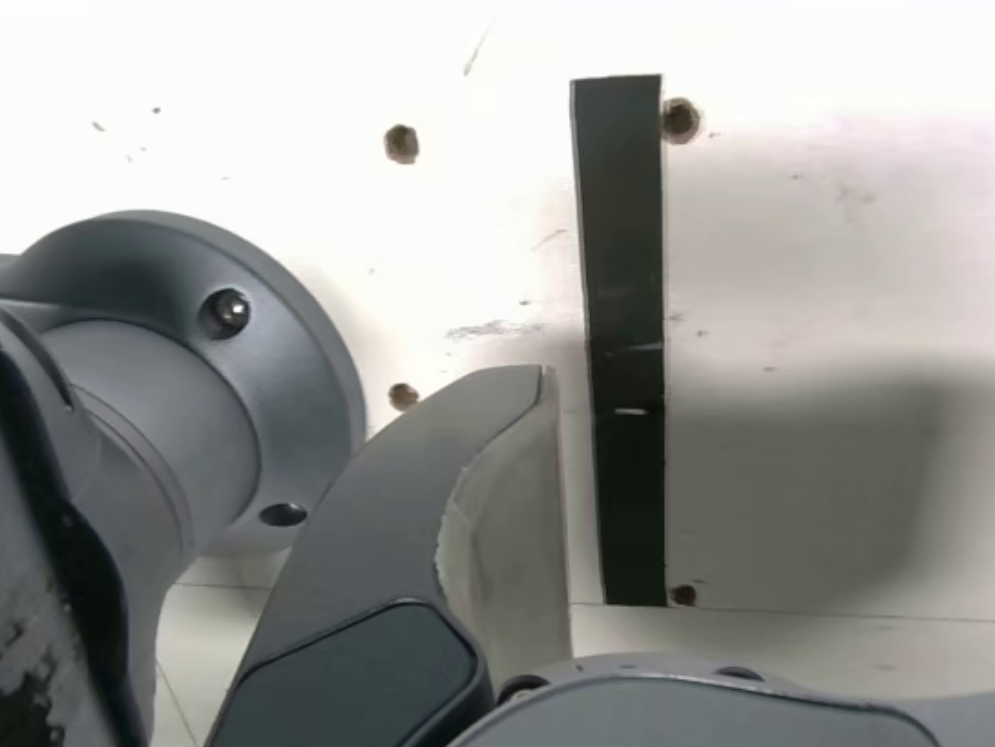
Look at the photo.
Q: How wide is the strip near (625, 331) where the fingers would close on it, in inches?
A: 0.8 inches
